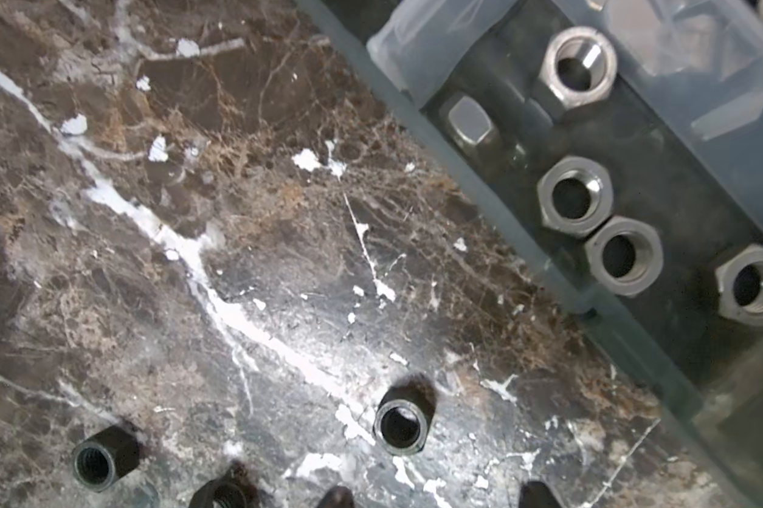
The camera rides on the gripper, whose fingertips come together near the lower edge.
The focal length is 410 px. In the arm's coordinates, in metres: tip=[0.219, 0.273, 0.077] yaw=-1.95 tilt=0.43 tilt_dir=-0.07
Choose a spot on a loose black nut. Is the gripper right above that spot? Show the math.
Loose black nut: at (424, 405)
Spot straight below the gripper: (457, 401)
Error right in the image ≈ -0.011 m
Error up in the image ≈ 0.001 m
Image right, in the arm's axes = (cos(yaw), sin(yaw)) = (cos(-1.95), sin(-1.95)) = (-0.370, -0.929)
Image up, in the arm's axes = (-sin(yaw), cos(yaw)) = (0.929, -0.370)
Move = error right × image right + error up × image up = -0.011 × (-0.370, -0.929) + 0.001 × (0.929, -0.370) = (0.005, 0.010) m
Target = tip + move = (0.219, 0.273) + (0.005, 0.010) = (0.224, 0.283) m
Length of the move = √(0.005² + 0.010²) = 0.011 m
Lined up (within 0.02 m)? 0.011 < 0.02, so yes
